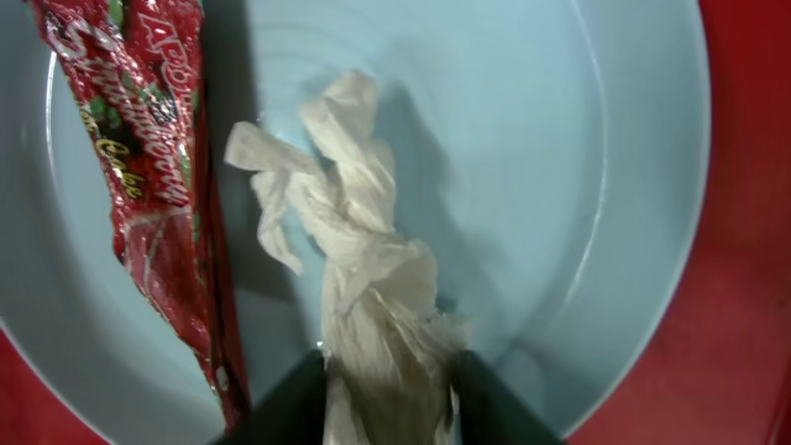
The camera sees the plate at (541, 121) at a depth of 3.4 inches.
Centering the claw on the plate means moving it 1.3 inches right and 2.2 inches up.
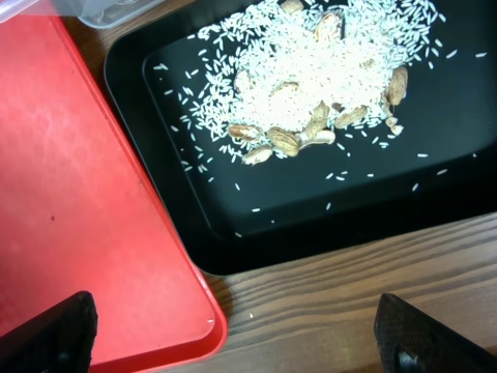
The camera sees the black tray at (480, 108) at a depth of 9.1 inches.
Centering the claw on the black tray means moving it 6.7 inches right and 1.0 inches up.
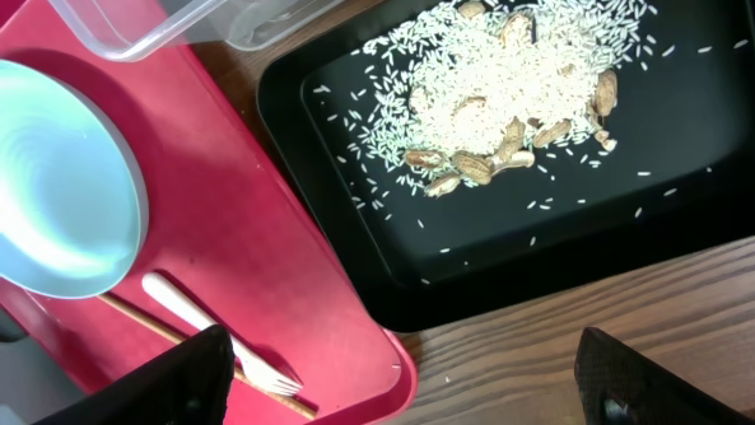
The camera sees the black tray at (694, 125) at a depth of 9.3 inches.
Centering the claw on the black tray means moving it 6.6 inches right and 0.4 inches up.
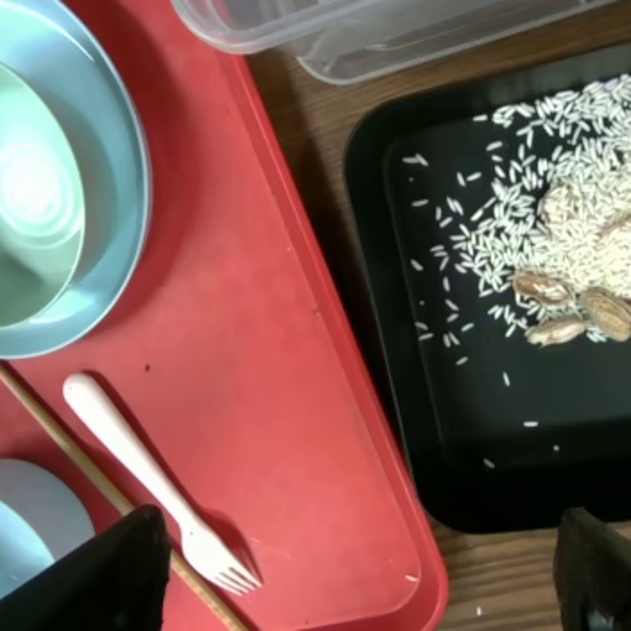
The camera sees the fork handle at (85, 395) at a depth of 12.2 inches.
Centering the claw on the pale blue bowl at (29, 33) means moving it 5.9 inches left and 3.2 inches up.
